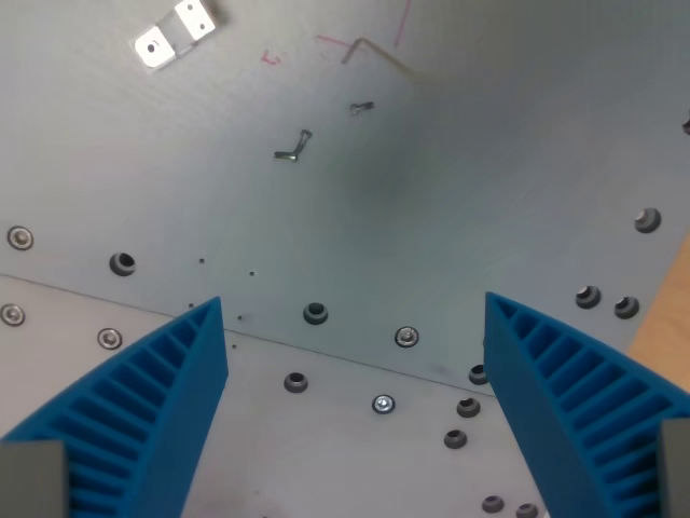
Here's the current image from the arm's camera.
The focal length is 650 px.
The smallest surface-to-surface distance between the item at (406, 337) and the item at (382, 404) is 4.4 cm.
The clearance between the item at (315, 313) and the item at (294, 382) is 4.1 cm.
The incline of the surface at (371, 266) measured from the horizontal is 0°.
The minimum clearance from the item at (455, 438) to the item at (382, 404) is 4.9 cm.
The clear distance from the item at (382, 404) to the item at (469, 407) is 4.8 cm.
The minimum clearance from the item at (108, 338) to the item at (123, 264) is 4.3 cm.
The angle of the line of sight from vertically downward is 21°.
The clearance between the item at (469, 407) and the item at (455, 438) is 1.3 cm.
